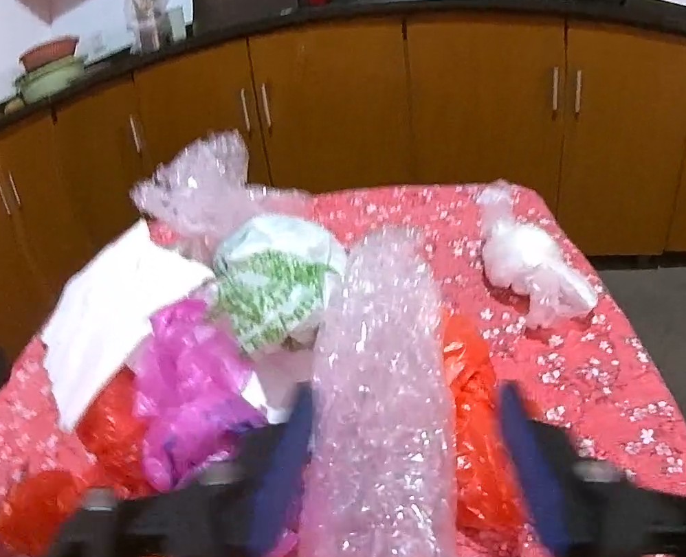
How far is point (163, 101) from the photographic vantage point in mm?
1018

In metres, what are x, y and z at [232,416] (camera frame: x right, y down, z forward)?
(-0.047, 0.057, 0.166)

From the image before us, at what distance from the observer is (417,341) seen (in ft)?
0.452

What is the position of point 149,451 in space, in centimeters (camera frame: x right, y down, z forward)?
(-9.1, 7.7, 16.7)

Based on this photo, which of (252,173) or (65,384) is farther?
(252,173)

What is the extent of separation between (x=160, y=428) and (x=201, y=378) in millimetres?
31

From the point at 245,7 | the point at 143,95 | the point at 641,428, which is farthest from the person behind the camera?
the point at 245,7

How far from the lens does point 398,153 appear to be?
1008mm

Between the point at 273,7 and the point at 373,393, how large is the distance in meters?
1.544

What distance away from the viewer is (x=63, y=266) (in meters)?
1.197

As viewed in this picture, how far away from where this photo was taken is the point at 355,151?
102.3cm

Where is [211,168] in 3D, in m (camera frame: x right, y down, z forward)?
(-0.090, -0.073, 0.270)

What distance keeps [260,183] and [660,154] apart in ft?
3.580

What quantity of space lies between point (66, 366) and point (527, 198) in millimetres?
459

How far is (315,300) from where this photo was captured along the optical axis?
18.8cm

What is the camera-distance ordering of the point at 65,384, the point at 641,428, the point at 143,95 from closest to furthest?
the point at 641,428, the point at 65,384, the point at 143,95

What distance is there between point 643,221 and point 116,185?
1601 mm

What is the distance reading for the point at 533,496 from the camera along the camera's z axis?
0.075m

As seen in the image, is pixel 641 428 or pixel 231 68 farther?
pixel 231 68

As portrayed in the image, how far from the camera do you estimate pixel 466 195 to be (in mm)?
457

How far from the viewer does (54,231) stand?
3.771 feet

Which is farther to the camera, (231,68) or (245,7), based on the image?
(245,7)

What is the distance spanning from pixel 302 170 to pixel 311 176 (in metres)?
0.030
